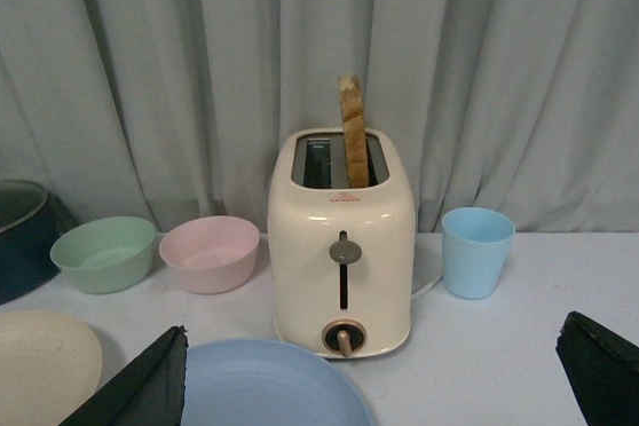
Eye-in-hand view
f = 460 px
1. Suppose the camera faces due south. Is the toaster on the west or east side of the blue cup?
east
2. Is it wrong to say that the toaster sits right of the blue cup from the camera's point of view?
yes
